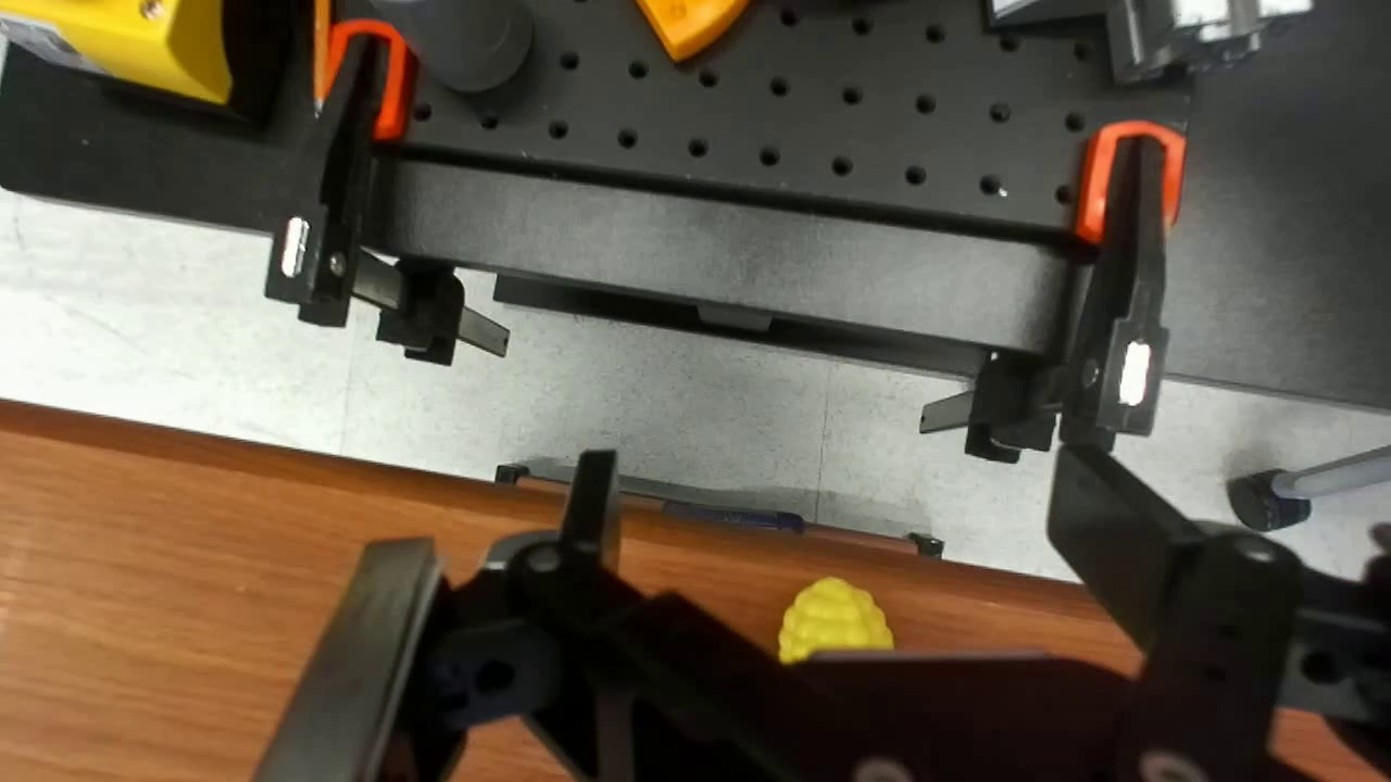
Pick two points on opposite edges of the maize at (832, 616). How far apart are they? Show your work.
Physical span ≈ 2.8 cm
Endpoints: (781, 624), (881, 610)
Span in the image = sqrt((881 - 781)^2 + (624 - 610)^2) = 101 px
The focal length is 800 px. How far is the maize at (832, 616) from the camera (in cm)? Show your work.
Distance from the camera = focal length * physical span / span in the image = 800 * 2.8 / 101 = 22.2 cm
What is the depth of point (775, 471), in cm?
102.0
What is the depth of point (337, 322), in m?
0.293
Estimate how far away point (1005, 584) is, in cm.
24.6
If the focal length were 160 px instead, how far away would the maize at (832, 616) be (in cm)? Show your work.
Distance from the camera = focal length * physical span / span in the image = 160 * 2.8 / 101 = 4.4 cm
